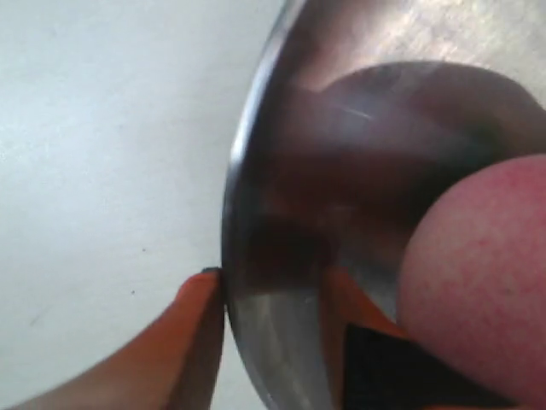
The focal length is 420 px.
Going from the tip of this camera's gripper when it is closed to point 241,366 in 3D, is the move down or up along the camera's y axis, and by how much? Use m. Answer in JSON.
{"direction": "down", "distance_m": 0.044}

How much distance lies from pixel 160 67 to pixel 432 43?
0.259 feet

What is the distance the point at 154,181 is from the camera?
0.145 m

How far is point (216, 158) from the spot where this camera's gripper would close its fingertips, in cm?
5.1

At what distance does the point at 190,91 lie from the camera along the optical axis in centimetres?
13.4

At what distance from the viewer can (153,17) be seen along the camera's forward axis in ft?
0.410

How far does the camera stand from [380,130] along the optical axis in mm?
117

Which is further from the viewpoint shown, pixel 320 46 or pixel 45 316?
pixel 45 316

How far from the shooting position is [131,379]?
0.066 meters

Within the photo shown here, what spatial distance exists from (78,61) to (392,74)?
93mm

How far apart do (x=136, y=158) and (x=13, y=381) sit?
117 mm

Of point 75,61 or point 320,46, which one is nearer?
point 320,46

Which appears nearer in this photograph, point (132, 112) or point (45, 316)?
point (132, 112)

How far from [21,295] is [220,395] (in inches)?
3.57

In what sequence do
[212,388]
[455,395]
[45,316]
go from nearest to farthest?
[455,395] < [212,388] < [45,316]

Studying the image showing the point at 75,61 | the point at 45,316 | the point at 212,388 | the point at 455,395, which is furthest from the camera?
the point at 45,316

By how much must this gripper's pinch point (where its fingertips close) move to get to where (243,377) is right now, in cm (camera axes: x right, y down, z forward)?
(-1.4, 5.0, 6.1)

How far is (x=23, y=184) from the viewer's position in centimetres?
14.4

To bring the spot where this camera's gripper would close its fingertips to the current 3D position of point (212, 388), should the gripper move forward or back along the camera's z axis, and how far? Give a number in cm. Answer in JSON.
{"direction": "back", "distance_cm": 2.0}

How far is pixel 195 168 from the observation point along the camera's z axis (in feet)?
0.472

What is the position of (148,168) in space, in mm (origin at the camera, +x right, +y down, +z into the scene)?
(-42, -6, 144)

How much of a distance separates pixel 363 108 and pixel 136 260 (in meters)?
0.100

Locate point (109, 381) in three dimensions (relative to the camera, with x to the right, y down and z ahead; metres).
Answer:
(-0.025, 0.030, 0.065)

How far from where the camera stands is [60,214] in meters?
0.149

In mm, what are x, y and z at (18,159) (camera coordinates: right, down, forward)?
(-84, -9, 141)

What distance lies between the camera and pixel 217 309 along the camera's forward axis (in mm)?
97

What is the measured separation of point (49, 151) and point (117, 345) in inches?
3.29
